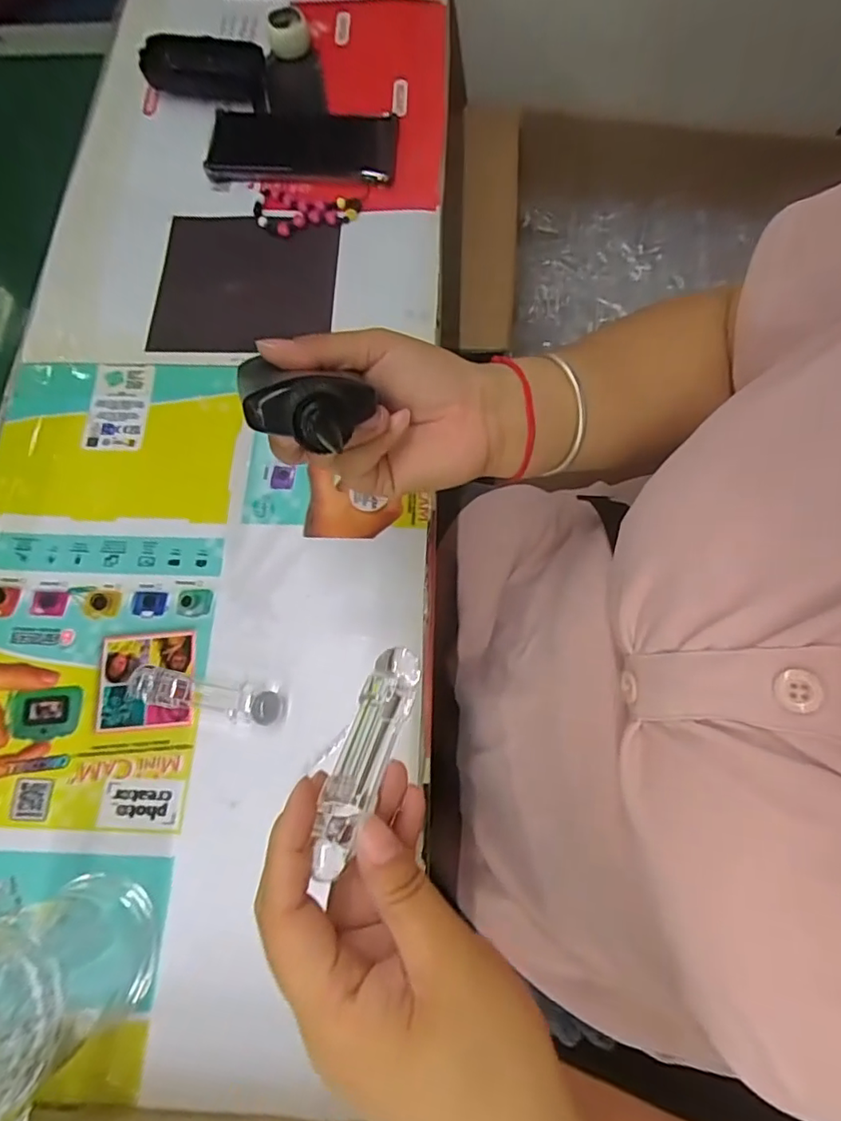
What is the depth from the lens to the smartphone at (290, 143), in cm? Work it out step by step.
Edges: (208, 148), (397, 149)
True size across the line of sight ~ 16.8 cm
Size in the image = sqrt((397 - 208)**2 + (149 - 148)**2) = 189 px
Focal length ~ 550 px
Distance = focal length * true size / size in the image = 550 * 16.8 / 189 = 48.9 cm
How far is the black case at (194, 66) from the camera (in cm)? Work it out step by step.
Edges: (138, 60), (265, 76)
True size across the line of sight ~ 11.9 cm
Size in the image = sqrt((265 - 138)**2 + (76 - 60)**2) = 128 px
Distance = focal length * true size / size in the image = 550 * 11.9 / 128 = 51.1 cm
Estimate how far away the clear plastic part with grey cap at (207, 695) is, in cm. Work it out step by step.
Edges: (127, 681), (287, 711)
True size across the line of sight ~ 10.3 cm
Size in the image = sqrt((287 - 127)**2 + (711 - 681)**2) = 163 px
Distance = focal length * true size / size in the image = 550 * 10.3 / 163 = 34.8 cm
